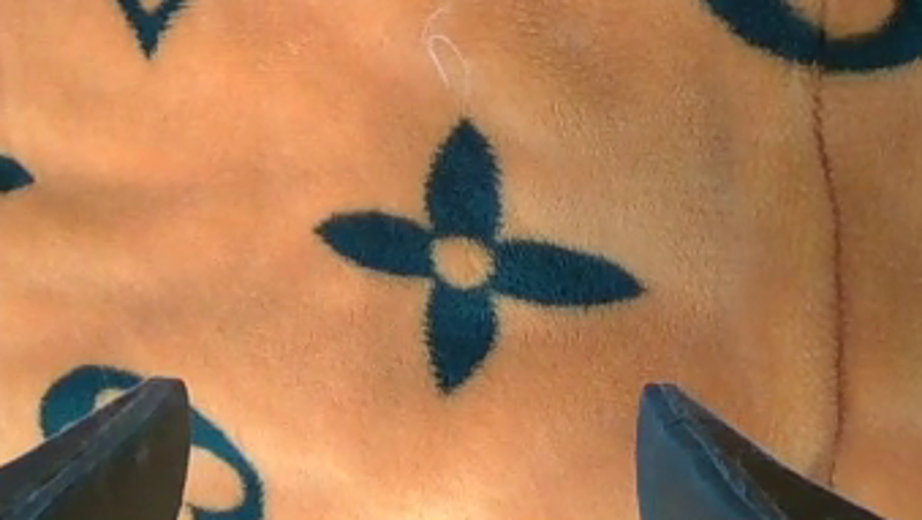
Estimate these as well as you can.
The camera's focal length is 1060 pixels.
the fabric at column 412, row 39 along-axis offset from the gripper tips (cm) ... 8.3
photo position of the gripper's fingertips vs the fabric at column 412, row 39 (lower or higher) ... lower
